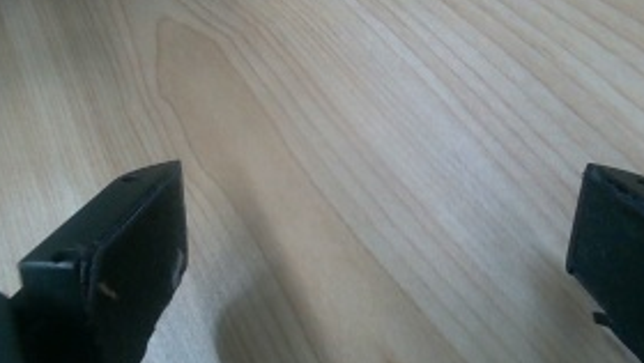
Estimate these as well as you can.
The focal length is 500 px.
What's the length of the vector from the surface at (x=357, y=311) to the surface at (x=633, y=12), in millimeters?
116 millimeters
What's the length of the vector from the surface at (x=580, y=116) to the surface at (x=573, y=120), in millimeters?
2 millimeters
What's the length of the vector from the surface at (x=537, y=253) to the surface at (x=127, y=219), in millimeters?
84 millimeters
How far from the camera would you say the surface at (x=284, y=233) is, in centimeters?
11.9 centimeters
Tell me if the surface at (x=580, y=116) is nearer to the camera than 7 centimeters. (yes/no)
no
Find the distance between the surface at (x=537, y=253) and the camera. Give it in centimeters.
10.9 centimeters
